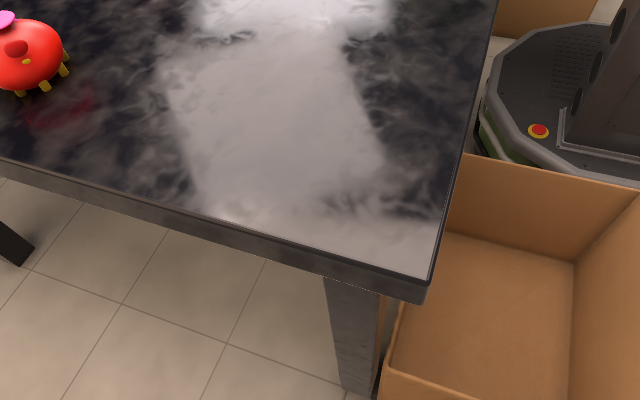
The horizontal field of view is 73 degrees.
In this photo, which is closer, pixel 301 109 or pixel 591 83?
pixel 301 109

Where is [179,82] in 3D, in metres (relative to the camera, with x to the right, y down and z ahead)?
(-0.160, -0.133, 0.491)

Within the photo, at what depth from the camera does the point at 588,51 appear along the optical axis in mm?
1205

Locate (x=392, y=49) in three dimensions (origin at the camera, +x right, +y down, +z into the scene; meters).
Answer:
(0.083, -0.172, 0.495)

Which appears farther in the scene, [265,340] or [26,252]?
[26,252]

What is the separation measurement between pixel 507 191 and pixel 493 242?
9.02 inches

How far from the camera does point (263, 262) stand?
1.204 m

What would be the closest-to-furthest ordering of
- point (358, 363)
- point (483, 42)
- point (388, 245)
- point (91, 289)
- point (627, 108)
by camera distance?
1. point (388, 245)
2. point (483, 42)
3. point (358, 363)
4. point (627, 108)
5. point (91, 289)

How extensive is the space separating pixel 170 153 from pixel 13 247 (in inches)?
42.37

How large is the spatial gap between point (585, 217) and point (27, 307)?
1435mm

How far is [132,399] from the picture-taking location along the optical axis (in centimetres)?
102.6

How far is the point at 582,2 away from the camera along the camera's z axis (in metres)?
1.470

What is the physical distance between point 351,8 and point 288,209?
1.009ft

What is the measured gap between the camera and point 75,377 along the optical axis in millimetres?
1065

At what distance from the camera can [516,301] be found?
3.547 feet

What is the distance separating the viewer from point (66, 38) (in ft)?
1.829

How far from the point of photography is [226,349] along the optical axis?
107.5cm

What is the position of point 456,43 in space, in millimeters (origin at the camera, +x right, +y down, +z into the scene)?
(155, -178, 492)

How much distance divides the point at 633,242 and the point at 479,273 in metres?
0.368

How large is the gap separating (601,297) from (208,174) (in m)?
0.890

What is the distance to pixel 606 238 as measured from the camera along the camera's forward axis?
3.162 ft

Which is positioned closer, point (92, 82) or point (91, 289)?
point (92, 82)

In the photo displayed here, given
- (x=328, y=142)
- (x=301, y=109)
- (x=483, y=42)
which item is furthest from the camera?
(x=483, y=42)
